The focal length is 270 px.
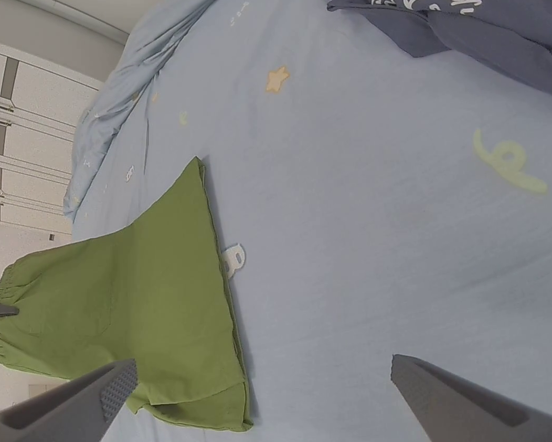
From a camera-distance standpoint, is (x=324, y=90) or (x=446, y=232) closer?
(x=446, y=232)

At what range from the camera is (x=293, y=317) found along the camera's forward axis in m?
0.205

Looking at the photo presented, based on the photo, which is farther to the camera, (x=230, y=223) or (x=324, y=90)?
(x=230, y=223)

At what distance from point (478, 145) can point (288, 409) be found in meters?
0.227

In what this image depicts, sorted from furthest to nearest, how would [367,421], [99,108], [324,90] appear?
[99,108] → [324,90] → [367,421]

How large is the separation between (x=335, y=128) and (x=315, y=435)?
0.238 meters

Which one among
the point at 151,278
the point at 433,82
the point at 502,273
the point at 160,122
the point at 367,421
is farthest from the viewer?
the point at 160,122

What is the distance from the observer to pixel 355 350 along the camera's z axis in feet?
0.544

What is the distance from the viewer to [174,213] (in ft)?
1.148

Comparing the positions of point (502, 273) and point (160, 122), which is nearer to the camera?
point (502, 273)

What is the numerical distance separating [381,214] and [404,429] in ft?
0.448

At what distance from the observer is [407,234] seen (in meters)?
0.162

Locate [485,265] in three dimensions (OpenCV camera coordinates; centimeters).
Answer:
(11.6, 2.4, 12.8)

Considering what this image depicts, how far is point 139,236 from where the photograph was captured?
0.409 m

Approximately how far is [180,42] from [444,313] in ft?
2.411

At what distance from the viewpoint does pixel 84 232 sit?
849mm

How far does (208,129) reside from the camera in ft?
1.186

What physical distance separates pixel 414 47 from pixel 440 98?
49 mm

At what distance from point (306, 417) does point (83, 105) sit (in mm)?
1593

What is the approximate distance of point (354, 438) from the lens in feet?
0.482

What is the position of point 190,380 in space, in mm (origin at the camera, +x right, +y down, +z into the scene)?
(-91, 171, 256)

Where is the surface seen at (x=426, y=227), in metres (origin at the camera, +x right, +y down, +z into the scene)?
(0.092, 0.003, 0.156)

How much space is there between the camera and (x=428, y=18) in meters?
0.145
